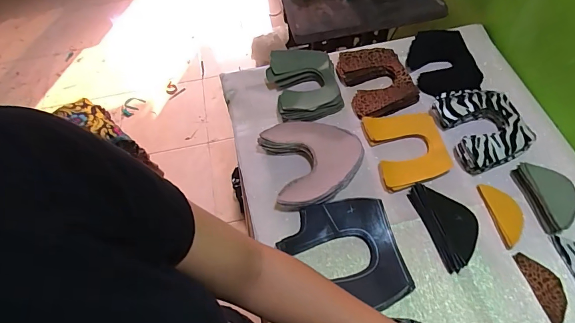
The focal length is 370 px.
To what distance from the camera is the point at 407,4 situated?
96.1cm

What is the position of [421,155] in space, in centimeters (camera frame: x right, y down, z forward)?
(24.6, -1.0, 67.9)

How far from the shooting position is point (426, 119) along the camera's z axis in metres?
0.702

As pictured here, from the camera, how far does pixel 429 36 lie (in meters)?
0.824

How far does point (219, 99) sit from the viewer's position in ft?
6.158

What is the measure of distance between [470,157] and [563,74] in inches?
9.84

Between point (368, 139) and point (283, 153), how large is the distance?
0.545ft

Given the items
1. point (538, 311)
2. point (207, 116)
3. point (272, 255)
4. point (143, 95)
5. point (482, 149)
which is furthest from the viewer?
point (143, 95)

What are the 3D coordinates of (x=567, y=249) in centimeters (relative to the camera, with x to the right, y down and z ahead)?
(43.4, 13.6, 57.7)

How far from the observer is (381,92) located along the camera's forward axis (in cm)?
75.6

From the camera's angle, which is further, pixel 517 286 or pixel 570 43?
pixel 570 43

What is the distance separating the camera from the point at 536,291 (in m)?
0.553

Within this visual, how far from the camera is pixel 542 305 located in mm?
542

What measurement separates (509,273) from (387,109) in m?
0.355

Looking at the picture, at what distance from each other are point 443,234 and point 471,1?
0.639 m

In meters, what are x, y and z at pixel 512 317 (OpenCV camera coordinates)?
(0.328, 0.228, 0.541)

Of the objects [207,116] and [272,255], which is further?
[207,116]

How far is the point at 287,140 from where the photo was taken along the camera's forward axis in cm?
68.6

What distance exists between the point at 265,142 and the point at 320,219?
176 mm

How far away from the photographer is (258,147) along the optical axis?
0.729 m

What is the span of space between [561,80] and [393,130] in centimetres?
31.8

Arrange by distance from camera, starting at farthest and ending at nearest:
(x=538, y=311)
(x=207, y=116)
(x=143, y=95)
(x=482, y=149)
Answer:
(x=143, y=95) > (x=207, y=116) > (x=482, y=149) > (x=538, y=311)

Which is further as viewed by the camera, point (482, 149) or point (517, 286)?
point (482, 149)
